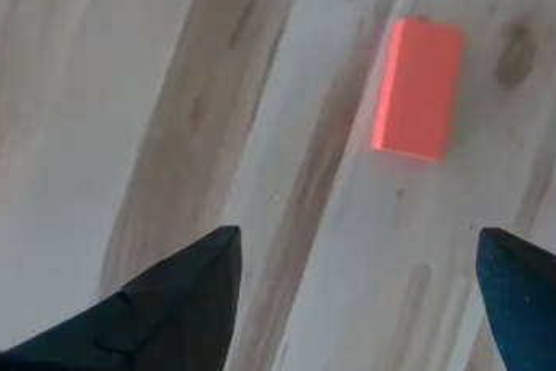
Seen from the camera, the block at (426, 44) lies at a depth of 22.8 centimeters.
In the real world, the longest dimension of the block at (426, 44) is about 5.9 centimeters.
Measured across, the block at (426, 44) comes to 3.2 centimeters.
